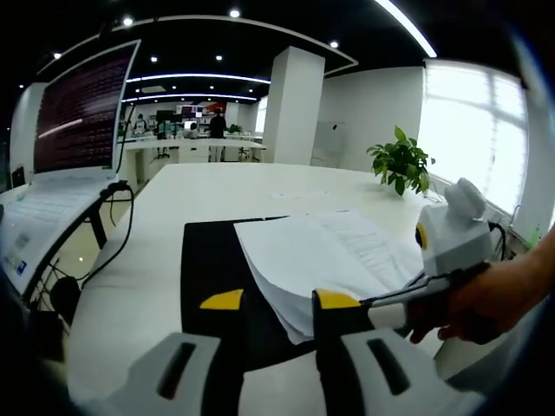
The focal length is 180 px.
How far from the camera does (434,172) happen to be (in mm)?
1730

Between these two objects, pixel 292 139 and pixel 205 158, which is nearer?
pixel 205 158

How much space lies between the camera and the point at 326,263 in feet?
0.979

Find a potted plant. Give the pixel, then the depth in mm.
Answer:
[401,161], 771 mm

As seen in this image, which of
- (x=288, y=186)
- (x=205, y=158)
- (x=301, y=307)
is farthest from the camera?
(x=205, y=158)

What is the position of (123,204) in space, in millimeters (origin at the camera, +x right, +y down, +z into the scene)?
(-2063, -53, 1766)

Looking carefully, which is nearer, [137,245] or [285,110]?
[137,245]

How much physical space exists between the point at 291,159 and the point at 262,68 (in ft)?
9.843

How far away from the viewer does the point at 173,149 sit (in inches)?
180.63

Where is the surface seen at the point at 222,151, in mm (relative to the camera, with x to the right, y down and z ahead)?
(-1502, -1499, 4495)

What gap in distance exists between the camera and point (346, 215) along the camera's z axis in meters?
0.506

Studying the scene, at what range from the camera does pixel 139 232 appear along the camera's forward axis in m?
0.302

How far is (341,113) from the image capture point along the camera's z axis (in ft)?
10.227

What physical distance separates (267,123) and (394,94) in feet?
7.376

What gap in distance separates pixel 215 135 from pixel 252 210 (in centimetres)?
420.4

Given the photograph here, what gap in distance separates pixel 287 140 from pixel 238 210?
262.5cm

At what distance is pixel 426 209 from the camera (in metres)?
0.118

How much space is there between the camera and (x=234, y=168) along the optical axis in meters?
0.912
